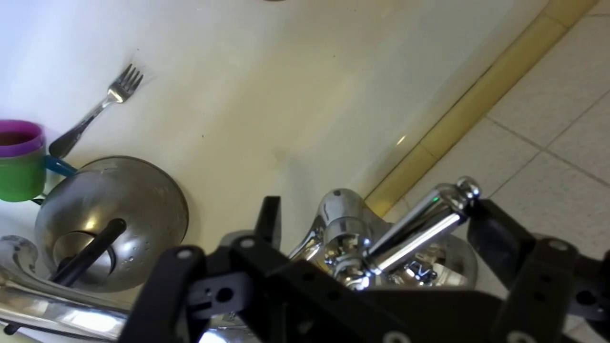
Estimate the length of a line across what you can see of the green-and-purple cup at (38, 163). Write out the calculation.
Actual size ≈ 10.5 cm
Edge pixels: (38, 126), (38, 195)
Size in pixels = 195 − 126 = 69 px
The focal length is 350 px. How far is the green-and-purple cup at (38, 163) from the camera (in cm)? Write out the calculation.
Depth = focal length × actual size ÷ size in pixels = 350 × 10.5 ÷ 69 = 53.3 cm
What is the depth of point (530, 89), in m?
0.295
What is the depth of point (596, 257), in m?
0.180
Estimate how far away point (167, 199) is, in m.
0.518
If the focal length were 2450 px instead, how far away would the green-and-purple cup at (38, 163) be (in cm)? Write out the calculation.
Depth = focal length × actual size ÷ size in pixels = 2450 × 10.5 ÷ 69 = 372.8 cm
